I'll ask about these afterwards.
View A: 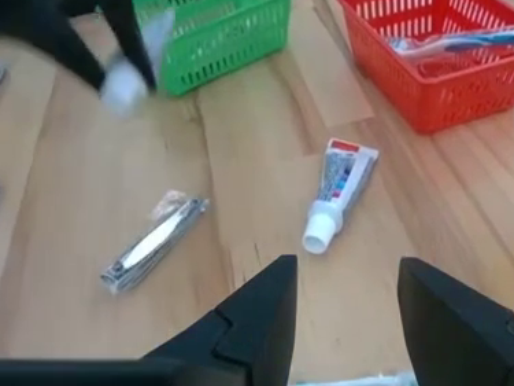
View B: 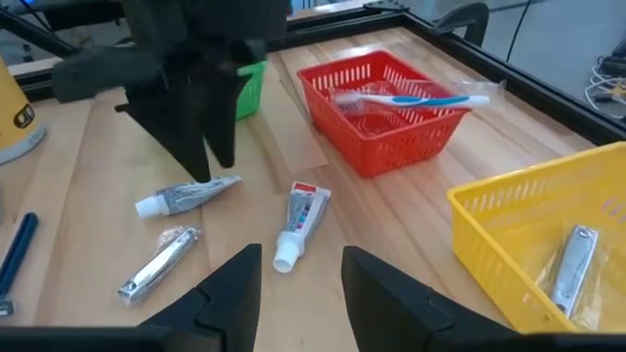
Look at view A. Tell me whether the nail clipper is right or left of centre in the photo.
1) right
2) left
2
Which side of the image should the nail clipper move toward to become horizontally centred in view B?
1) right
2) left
1
